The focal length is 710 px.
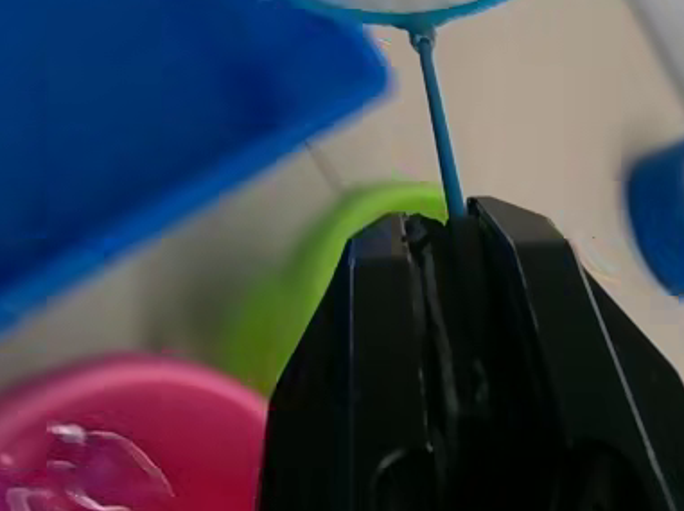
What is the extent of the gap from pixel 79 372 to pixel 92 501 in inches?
2.16

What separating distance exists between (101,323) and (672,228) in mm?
392

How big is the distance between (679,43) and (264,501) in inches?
24.93

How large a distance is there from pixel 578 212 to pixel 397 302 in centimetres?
41.8

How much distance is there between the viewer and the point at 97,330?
0.254 m

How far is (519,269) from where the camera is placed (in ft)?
0.225

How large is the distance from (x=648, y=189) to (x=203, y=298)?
13.98 inches

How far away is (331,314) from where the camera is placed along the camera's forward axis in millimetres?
71

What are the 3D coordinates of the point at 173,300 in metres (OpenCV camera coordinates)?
(-0.063, 0.016, 0.272)

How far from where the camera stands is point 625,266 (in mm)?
474

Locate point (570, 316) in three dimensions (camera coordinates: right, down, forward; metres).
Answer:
(0.021, 0.006, 0.064)

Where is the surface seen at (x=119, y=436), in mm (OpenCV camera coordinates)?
(-68, 55, 226)

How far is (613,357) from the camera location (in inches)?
2.41

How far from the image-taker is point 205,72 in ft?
0.980

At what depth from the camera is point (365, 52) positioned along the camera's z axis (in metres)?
0.272

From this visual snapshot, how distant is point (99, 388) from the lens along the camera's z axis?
19.9cm

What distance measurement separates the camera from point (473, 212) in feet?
0.289
